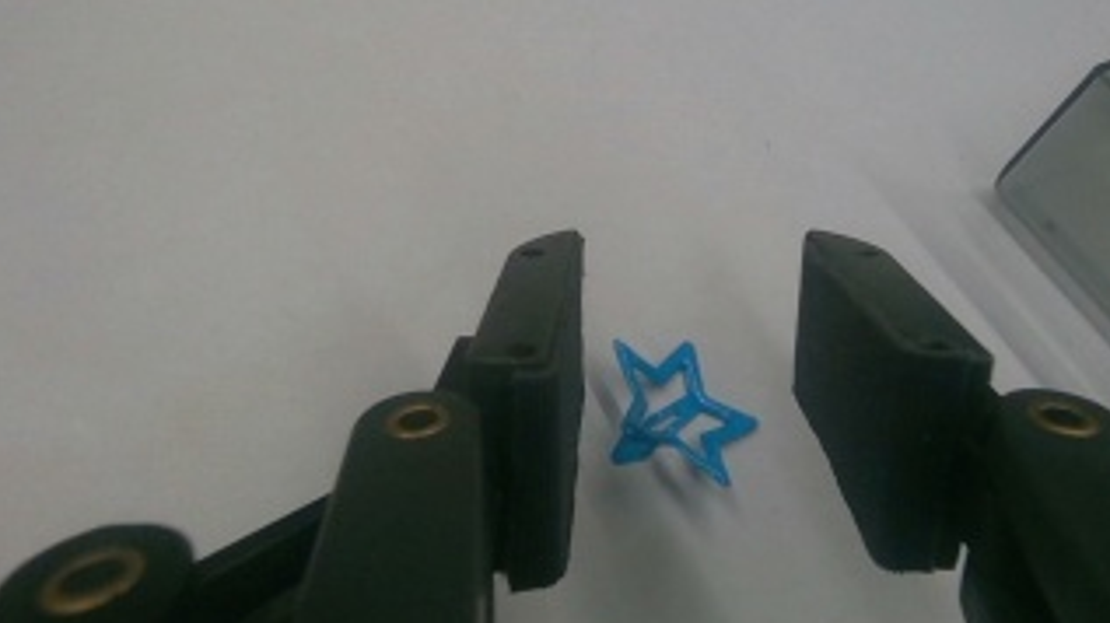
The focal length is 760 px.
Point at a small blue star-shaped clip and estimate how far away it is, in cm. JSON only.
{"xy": [677, 414], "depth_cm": 13.7}
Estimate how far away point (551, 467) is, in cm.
7.4
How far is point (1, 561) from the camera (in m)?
0.10
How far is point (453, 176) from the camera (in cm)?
15.9
